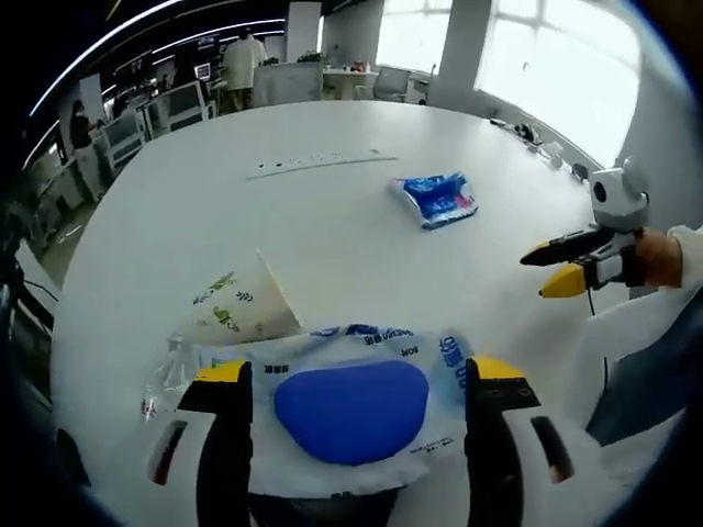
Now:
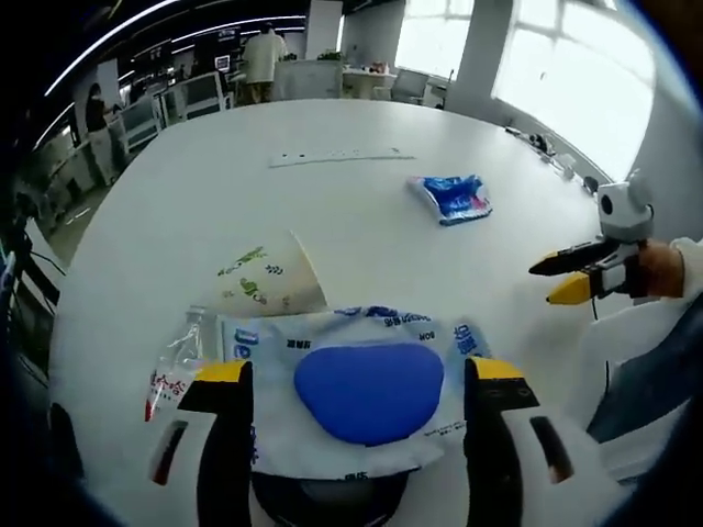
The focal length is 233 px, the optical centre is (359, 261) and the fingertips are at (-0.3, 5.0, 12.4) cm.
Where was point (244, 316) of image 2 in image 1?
[219, 344]
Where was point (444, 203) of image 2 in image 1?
[426, 205]
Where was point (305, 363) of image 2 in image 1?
[285, 388]
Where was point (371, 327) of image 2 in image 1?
[351, 346]
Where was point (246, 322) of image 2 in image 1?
[222, 350]
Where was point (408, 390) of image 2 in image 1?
[391, 408]
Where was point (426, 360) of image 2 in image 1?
[410, 377]
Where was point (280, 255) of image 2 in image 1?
[250, 281]
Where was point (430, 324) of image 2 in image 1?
[412, 338]
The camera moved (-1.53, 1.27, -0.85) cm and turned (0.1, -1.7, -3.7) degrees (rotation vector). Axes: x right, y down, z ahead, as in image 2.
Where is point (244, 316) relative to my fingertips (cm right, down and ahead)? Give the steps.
Same point in image 1: (219, 344)
Lens distortion: too large to triangulate
Estimated depth ≈ 13.6 cm
Right of the camera ≈ -7.5 cm
Down from the camera ≈ 3.6 cm
From the fingertips = (right, down, depth) − fingertips = (-7.5, 3.6, 13.6) − (-0.3, 5.0, 12.4) = (-7.2, -1.4, 1.2) cm
Would the fingertips close on that exact spot? no
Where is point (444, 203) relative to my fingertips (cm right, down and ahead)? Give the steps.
Same point in image 1: (426, 205)
Lens distortion: small
Without the rotation = (426, 205) rotated by (-0.1, 1.7, 3.7) degrees = (437, 210)
Parallax in x = 437 − 444 = -7 px, too small to triangulate
Estimated depth ≈ 31.8 cm
Right of the camera ≈ 12.5 cm
Down from the camera ≈ -8.5 cm
From the fingertips = (right, down, depth) − fingertips = (12.5, -8.5, 31.8) − (-0.3, 5.0, 12.4) = (12.8, -13.5, 19.4) cm
Would the fingertips close on that exact spot? no
